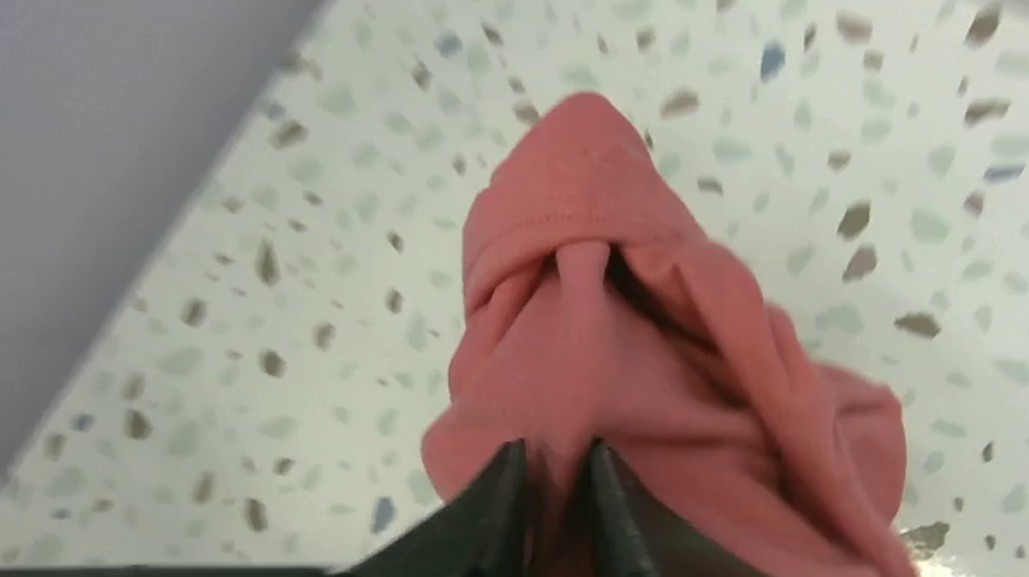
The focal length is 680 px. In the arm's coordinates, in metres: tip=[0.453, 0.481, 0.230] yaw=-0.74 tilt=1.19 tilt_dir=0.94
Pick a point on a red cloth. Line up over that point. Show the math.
Red cloth: pixel (621, 330)
Spot straight below the gripper: (557, 457)
Offset right in the picture ≈ 0.013 m
Offset up in the picture ≈ 0.031 m
Picture right, in the arm's axes = (cos(yaw), sin(yaw)) = (cos(-0.74), sin(-0.74)) = (0.738, -0.674)
Picture up, in the arm's axes = (-sin(yaw), cos(yaw)) = (0.674, 0.738)
Move = offset right × picture right + offset up × picture up = 0.013 × (0.738, -0.674) + 0.031 × (0.674, 0.738) = (0.030, 0.014) m
Target = tip + move = (0.453, 0.481) + (0.030, 0.014) = (0.483, 0.495) m
Distance to move = √(0.030² + 0.014²) = 0.033 m
Lined up to begin with (within 0.02 m)? 0.033 ≥ 0.02, so no
